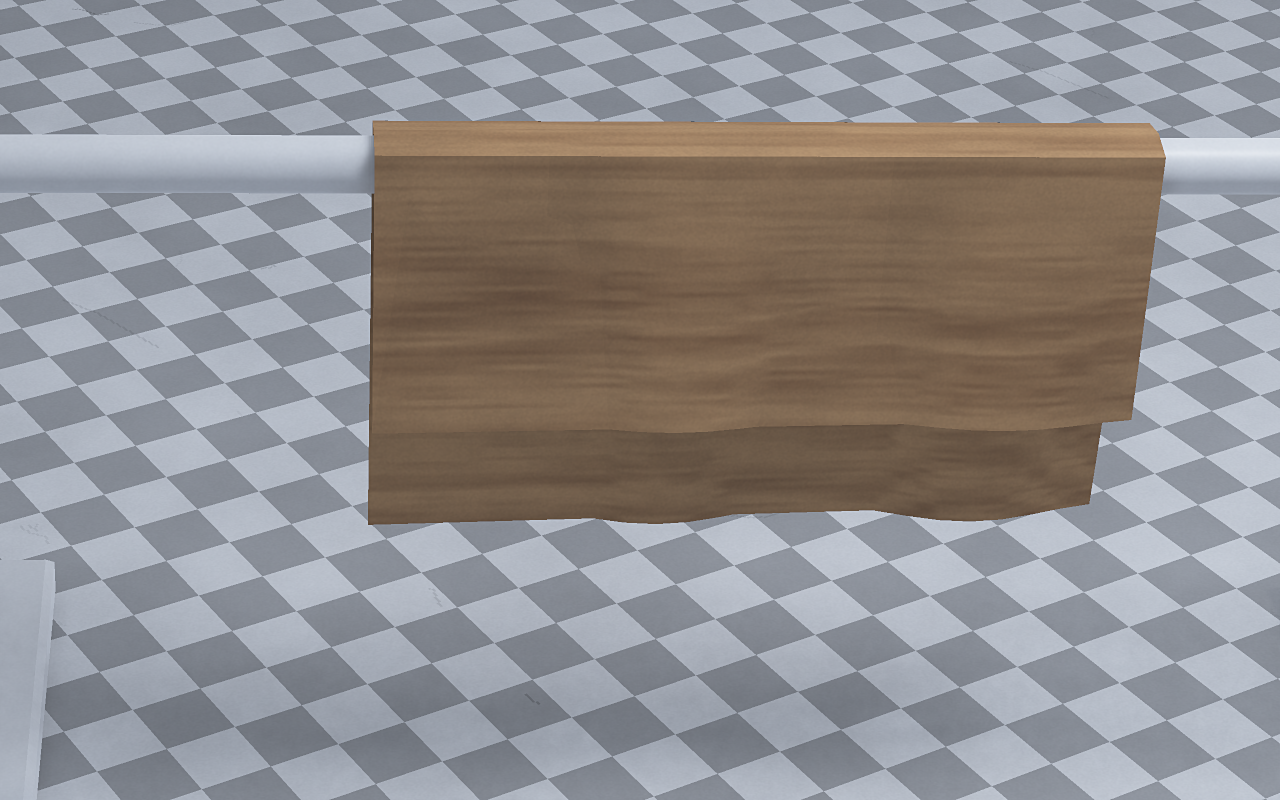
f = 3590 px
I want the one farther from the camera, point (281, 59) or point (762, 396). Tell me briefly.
point (281, 59)

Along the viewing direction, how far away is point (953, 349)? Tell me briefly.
0.790 metres, roughly.

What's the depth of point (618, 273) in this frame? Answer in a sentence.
I'd estimate 0.774 metres.

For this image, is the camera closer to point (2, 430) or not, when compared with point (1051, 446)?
No.

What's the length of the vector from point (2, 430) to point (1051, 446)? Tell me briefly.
Looks like 0.305 metres.

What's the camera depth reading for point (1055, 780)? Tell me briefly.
Estimated at 0.863 metres.

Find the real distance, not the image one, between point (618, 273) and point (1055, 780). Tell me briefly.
Around 0.181 metres, point to point.

